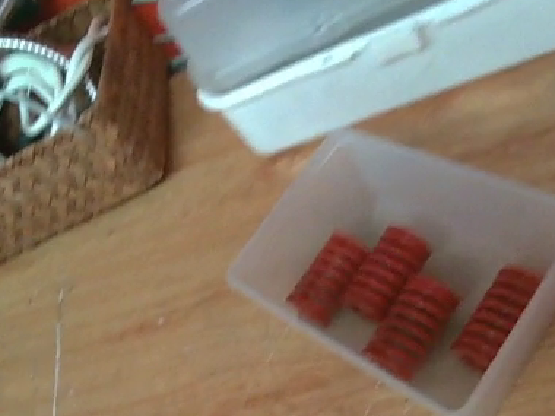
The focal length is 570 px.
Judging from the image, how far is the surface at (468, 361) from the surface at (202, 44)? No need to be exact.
10 inches or so.
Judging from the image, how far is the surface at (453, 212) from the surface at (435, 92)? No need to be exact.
5 inches or so.
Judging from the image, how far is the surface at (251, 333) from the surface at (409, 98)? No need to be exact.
8 inches or so.
